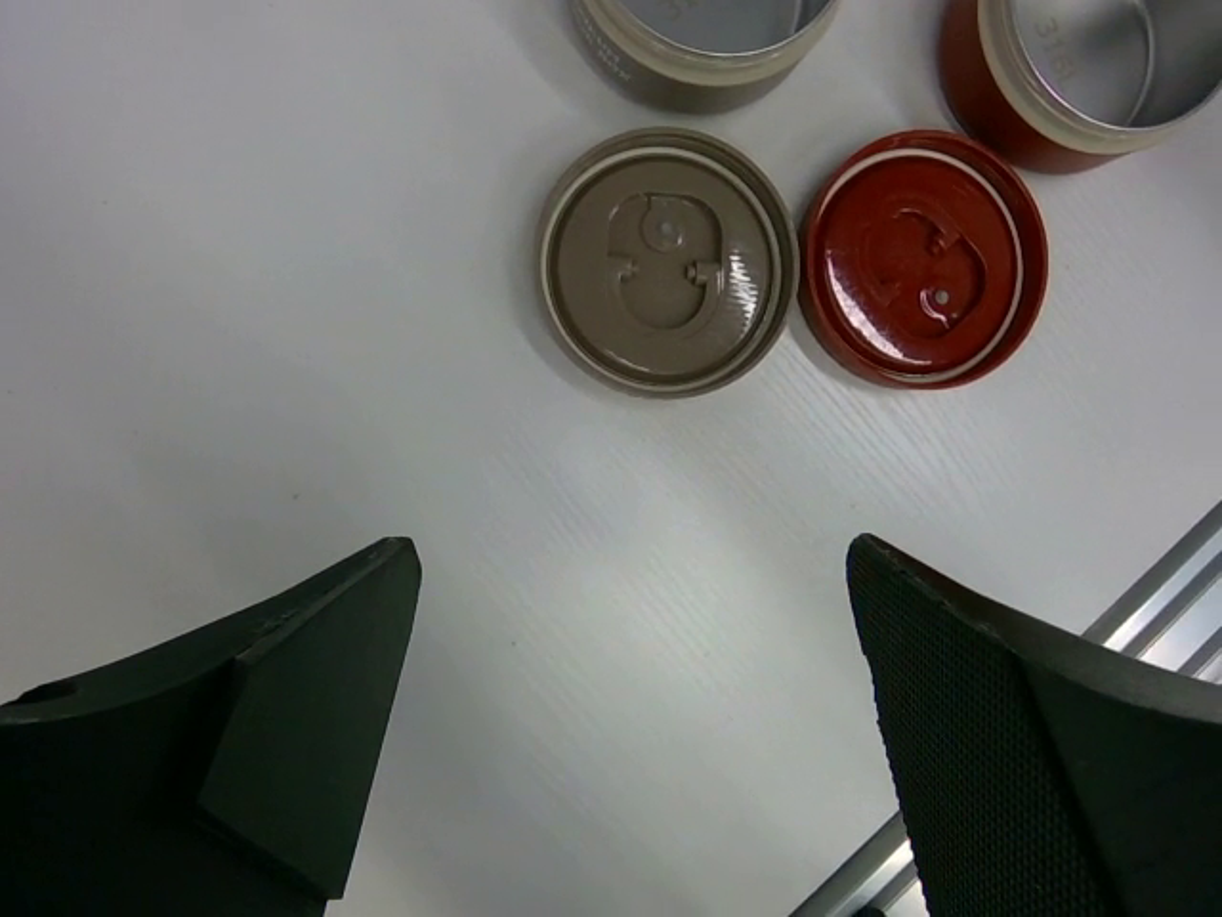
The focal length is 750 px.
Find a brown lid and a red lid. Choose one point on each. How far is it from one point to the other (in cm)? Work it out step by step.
Brown lid: at (669, 234), depth ≈ 33.1 cm
Red lid: at (927, 243), depth ≈ 34.6 cm
Difference in the image plane ≈ 12.2 cm
Depth difference = 34.6 − 33.1 = 1.5 cm
Total distance = √(difference in the image plane² + depth difference²) = √(12.2² + 1.5²) = 12.3 cm
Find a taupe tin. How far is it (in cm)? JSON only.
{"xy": [684, 56], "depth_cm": 29.1}
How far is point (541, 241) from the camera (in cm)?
32.0
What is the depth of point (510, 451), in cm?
33.1
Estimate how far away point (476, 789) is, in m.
0.333
